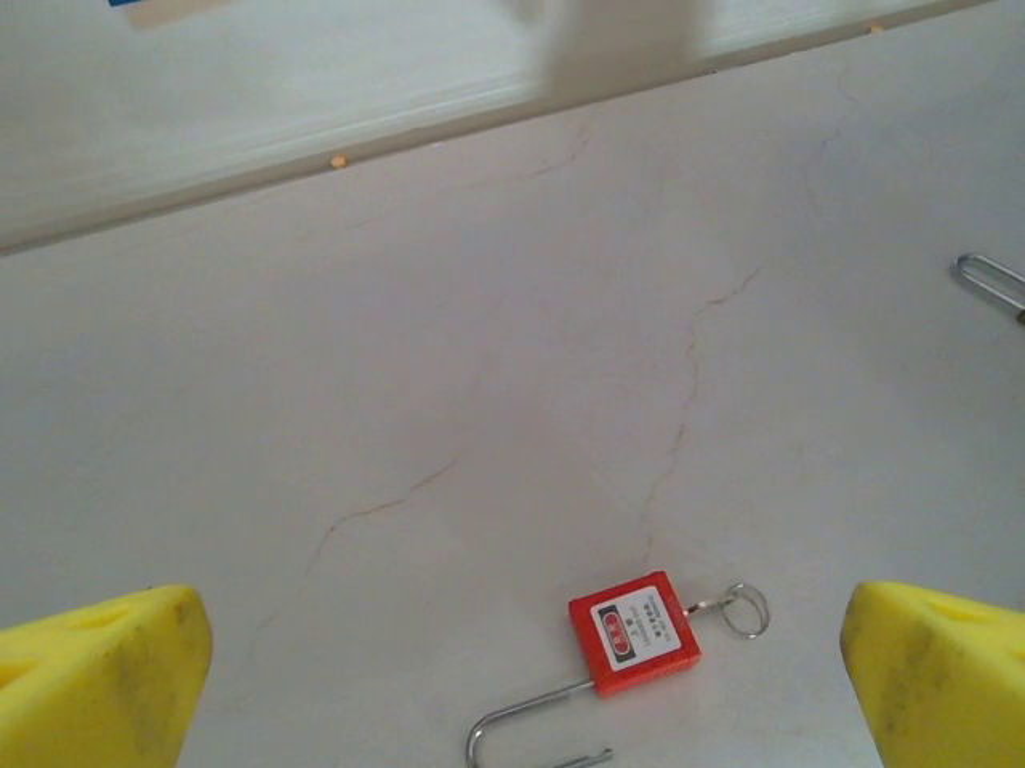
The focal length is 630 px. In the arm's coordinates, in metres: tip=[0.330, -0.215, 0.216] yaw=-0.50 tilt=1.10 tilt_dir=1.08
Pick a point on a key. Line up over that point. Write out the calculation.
Key: at (711, 605)
Where the gripper would land: (541, 766)
Gap right in the image ~ 0.079 m
Gap up in the image ~ 0.062 m
Image right, in the arm's axes = (cos(yaw), sin(yaw)) = (cos(-0.50), sin(-0.50)) = (0.878, -0.479)
Image up, in the arm's axes = (-sin(yaw), cos(yaw)) = (0.479, 0.878)
Move = gap right * image right + gap up * image up = 0.079 * (0.878, -0.479) + 0.062 * (0.479, 0.878) = (0.099, 0.017) m
Target = tip + move = (0.330, -0.215) + (0.099, 0.017) = (0.429, -0.198) m
Length of the move = sqrt(0.099**2 + 0.017**2) = 0.100 m
Lined up to begin with (within 0.02 m)? 0.100 >= 0.02, so no
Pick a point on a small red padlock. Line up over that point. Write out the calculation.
Small red padlock: at (633, 632)
Where the gripper would land: (541, 766)
Gap right in the image ~ 0.040 m
Gap up in the image ~ 0.046 m
Image right, in the arm's axes = (cos(yaw), sin(yaw)) = (cos(-0.50), sin(-0.50)) = (0.878, -0.479)
Image up, in the arm's axes = (-sin(yaw), cos(yaw)) = (0.479, 0.878)
Move = gap right * image right + gap up * image up = 0.040 * (0.878, -0.479) + 0.046 * (0.479, 0.878) = (0.057, 0.021) m
Target = tip + move = (0.330, -0.215) + (0.057, 0.021) = (0.387, -0.194) m
Length of the move = sqrt(0.057**2 + 0.021**2) = 0.061 m
Lined up to begin with (within 0.02 m)? 0.061 >= 0.02, so no
